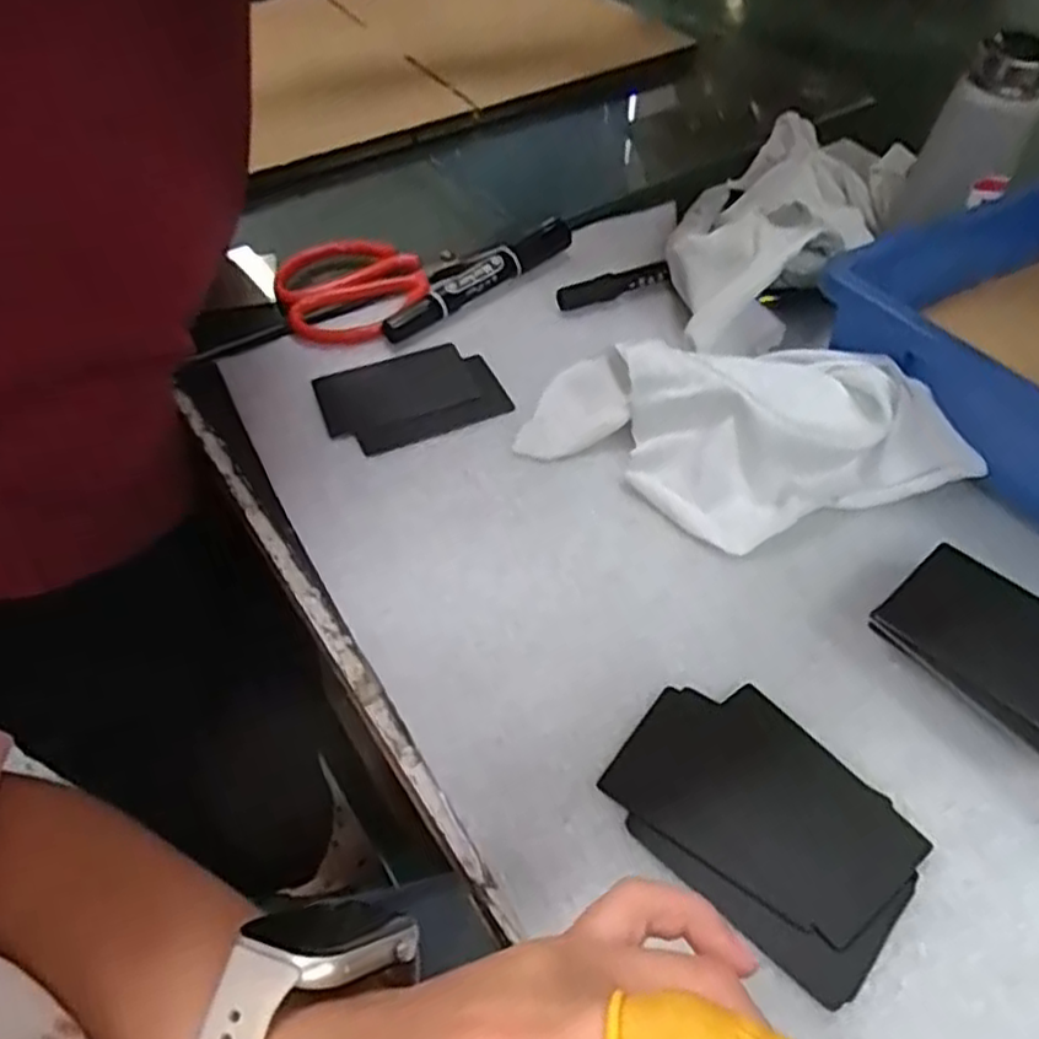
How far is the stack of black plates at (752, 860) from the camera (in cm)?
30.4
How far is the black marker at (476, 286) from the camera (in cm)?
52.2
